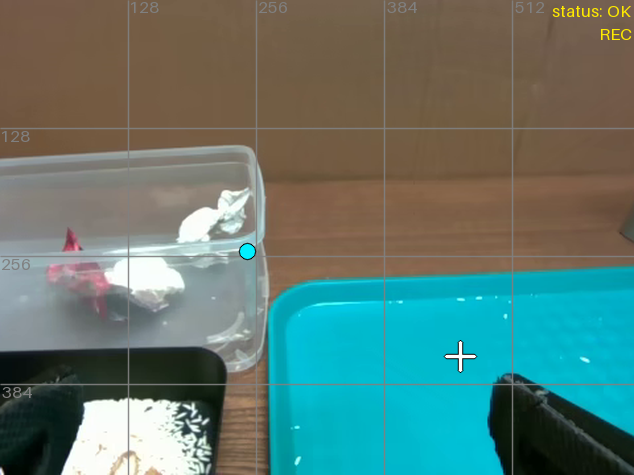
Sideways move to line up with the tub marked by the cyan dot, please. 25 mm to the left
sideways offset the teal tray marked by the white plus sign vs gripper 129 mm to the right
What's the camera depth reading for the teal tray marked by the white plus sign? ~318 mm
